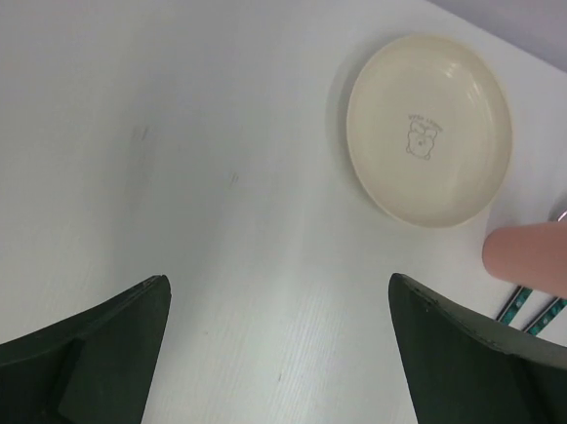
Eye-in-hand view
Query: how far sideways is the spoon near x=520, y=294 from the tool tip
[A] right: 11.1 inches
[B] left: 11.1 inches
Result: A
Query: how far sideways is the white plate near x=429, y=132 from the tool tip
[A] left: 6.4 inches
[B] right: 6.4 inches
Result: B
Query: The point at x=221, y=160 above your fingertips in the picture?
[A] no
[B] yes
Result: B
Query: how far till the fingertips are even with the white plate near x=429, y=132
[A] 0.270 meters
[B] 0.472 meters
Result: A
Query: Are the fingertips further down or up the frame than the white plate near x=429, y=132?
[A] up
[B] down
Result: B
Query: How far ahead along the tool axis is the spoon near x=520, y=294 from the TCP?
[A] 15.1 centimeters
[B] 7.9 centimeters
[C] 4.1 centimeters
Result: A
